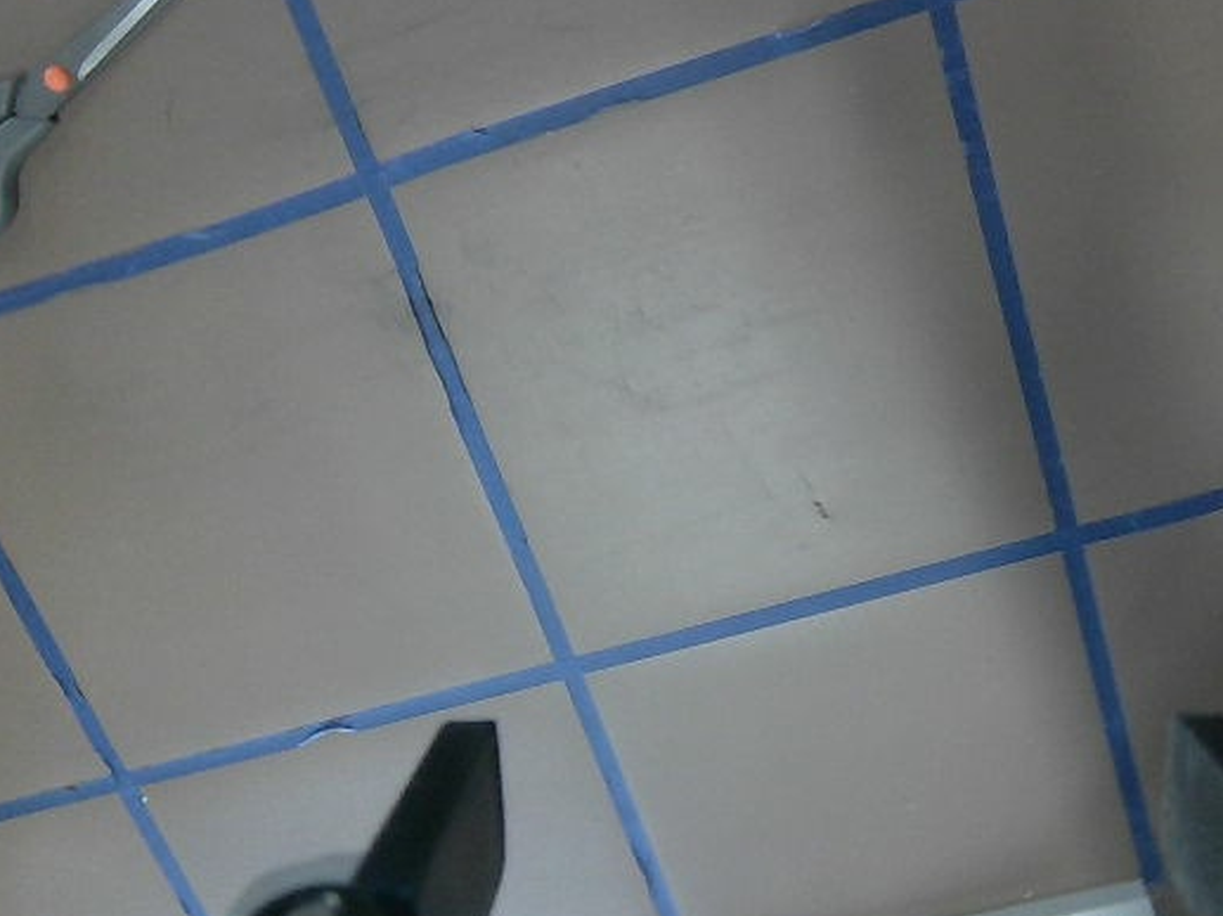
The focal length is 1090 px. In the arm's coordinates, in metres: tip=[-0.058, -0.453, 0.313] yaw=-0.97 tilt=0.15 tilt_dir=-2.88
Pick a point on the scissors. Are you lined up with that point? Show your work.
Scissors: at (17, 107)
Spot straight below the gripper: (806, 379)
Offset right in the picture ≈ -0.311 m
Offset up in the picture ≈ 0.115 m
Picture right, in the arm's axes = (cos(yaw), sin(yaw)) = (cos(-0.97), sin(-0.97)) = (0.565, -0.825)
Picture up, in the arm's axes = (-sin(yaw), cos(yaw)) = (0.825, 0.565)
Move = offset right × picture right + offset up × picture up = -0.311 × (0.565, -0.825) + 0.115 × (0.825, 0.565) = (-0.081, 0.322) m
Goal = tip + move = (-0.058, -0.453) + (-0.081, 0.322) = (-0.139, -0.131) m
Length of the move = √((-0.081)² + 0.322²) = 0.332 m
Lined up (within 0.02 m)? 0.332 ≥ 0.02, so no
